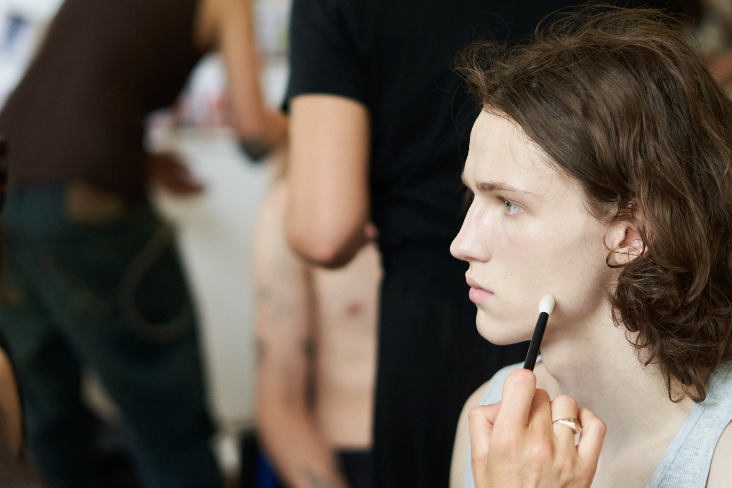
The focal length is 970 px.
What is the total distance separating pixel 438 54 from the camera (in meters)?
1.10

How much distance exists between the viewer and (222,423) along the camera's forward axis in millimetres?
3230

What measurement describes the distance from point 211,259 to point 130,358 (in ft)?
3.88

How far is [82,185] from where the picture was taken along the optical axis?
2031 mm

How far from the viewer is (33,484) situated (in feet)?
2.02

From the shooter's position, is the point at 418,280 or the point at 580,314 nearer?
the point at 580,314

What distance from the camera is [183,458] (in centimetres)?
210

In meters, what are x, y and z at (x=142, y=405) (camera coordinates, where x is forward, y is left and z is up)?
(2.08, 0.48, -0.35)

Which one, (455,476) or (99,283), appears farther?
(99,283)

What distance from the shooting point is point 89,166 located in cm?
200

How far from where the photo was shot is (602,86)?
80cm

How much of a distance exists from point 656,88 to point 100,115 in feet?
4.71

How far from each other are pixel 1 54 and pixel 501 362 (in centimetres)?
246

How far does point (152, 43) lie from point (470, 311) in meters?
1.14

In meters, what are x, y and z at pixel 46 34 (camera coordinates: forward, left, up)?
(2.07, 0.67, 0.44)

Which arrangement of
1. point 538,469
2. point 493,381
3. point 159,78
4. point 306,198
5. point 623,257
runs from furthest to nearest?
1. point 159,78
2. point 306,198
3. point 493,381
4. point 623,257
5. point 538,469

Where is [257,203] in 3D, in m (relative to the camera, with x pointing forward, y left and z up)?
(3.27, 0.36, 0.13)

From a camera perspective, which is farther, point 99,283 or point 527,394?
point 99,283

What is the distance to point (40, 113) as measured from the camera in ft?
6.62

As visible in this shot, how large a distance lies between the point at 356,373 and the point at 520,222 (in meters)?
0.89

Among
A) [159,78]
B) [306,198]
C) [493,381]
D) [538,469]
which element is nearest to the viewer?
[538,469]

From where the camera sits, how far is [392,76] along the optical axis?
1.12 meters

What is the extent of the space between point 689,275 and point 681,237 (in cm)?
4
